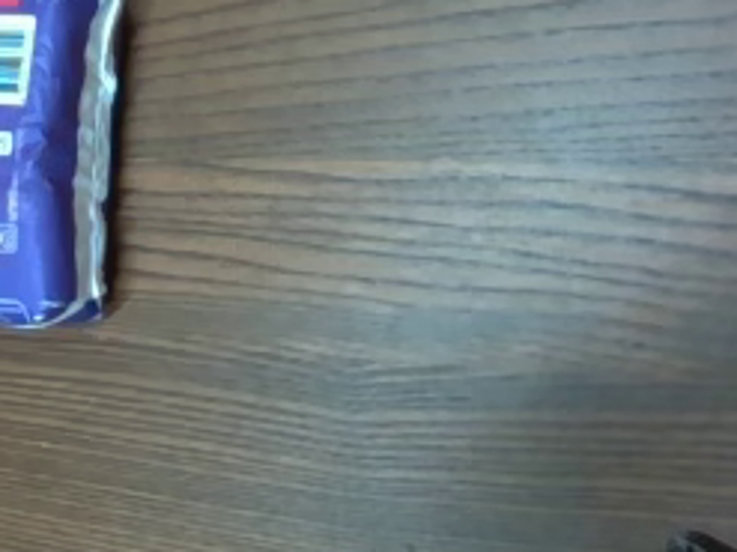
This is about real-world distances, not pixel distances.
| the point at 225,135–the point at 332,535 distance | 15.6 cm |
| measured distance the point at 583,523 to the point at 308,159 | 15.8 cm |
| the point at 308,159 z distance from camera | 36.6 cm |
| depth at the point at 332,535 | 36.5 cm |
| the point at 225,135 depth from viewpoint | 37.2 cm |
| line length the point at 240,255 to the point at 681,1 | 17.6 cm |
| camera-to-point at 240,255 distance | 37.2 cm |
